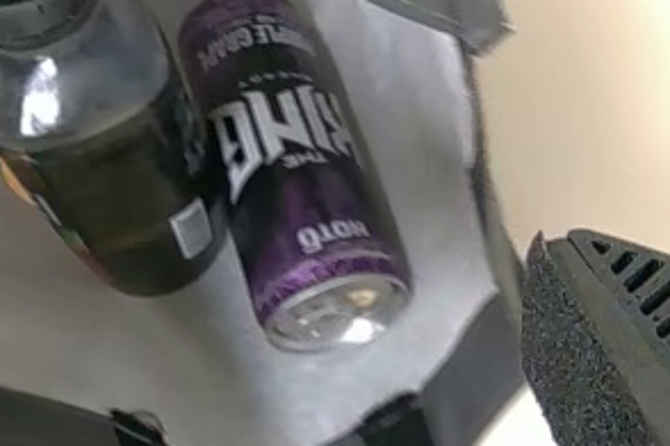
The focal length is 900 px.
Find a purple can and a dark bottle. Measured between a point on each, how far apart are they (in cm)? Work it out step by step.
Purple can: pixel (317, 244), depth ≈ 31.6 cm
Dark bottle: pixel (90, 114), depth ≈ 28.7 cm
Difference across the image ≈ 8.6 cm
Depth difference = 31.6 − 28.7 = 2.9 cm
Distance = √(difference across the image² + depth difference²) = √(8.6² + 2.9²) = 9.1 cm
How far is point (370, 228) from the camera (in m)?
0.325
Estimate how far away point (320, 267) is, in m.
0.312
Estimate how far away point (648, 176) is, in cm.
36.0
